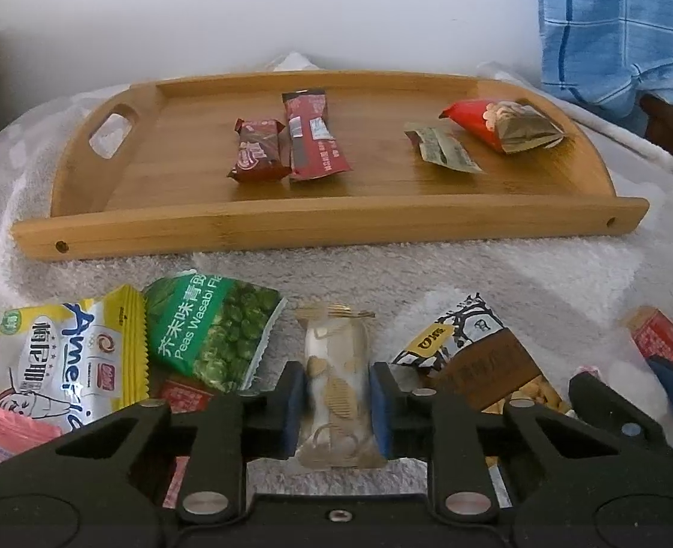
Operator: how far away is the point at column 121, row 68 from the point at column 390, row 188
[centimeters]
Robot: 50.1
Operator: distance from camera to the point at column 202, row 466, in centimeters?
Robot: 7.0
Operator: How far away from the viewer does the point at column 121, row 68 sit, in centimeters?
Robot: 54.0
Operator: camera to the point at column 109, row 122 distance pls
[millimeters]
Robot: 322
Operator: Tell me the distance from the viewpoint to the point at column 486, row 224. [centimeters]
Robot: 22.7
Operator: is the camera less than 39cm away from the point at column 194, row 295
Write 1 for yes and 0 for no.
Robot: 1
